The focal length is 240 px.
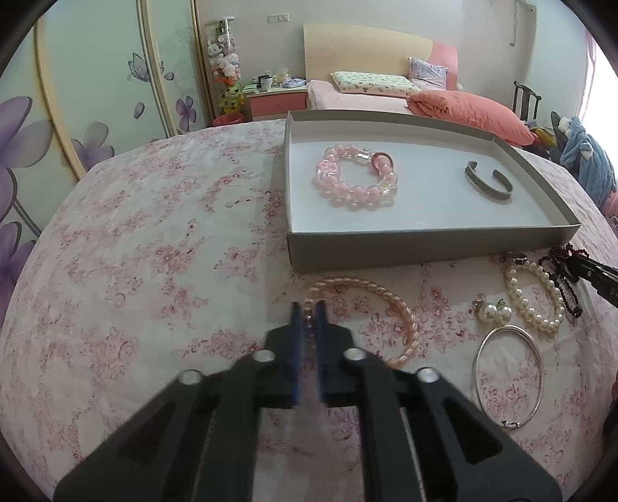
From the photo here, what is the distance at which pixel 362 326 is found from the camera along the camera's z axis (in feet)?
0.402

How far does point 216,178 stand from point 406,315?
206mm

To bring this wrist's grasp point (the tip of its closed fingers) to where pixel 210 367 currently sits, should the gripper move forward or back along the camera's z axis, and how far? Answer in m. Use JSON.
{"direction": "back", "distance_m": 0.022}

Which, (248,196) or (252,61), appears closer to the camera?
(248,196)

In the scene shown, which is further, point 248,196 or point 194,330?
point 248,196

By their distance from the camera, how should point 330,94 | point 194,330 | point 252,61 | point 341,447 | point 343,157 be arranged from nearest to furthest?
point 341,447
point 194,330
point 343,157
point 330,94
point 252,61

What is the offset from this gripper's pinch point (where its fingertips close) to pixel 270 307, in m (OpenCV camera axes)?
(-0.021, -0.003, 0.001)

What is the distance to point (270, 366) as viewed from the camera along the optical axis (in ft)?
0.223

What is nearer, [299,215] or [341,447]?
[341,447]

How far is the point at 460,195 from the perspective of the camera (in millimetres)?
193

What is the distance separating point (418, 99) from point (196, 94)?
64.18 inches

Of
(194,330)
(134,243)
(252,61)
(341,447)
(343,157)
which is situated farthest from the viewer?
(252,61)

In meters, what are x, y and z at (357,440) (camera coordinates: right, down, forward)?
(0.023, 0.089, 0.084)

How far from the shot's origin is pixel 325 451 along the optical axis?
8.1cm

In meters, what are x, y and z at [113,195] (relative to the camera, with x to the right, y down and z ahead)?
(-0.250, -0.073, 0.223)

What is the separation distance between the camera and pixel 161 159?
0.266 meters

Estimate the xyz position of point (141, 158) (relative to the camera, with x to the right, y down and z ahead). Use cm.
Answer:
(-25.9, -14.6, 28.2)

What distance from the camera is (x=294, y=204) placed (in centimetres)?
18.2

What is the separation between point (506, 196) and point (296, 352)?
0.266 meters

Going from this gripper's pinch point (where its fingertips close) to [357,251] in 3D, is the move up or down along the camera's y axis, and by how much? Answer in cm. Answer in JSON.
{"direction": "up", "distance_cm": 3.5}

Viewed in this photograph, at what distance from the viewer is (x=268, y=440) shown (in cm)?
8.5

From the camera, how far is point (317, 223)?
6.68 inches

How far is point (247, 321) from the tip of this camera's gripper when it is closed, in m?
0.034

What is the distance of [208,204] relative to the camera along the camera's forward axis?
7.56 inches

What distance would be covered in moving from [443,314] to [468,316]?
1.9 centimetres

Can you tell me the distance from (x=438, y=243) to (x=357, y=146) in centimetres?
16.7

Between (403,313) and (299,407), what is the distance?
0.077 m
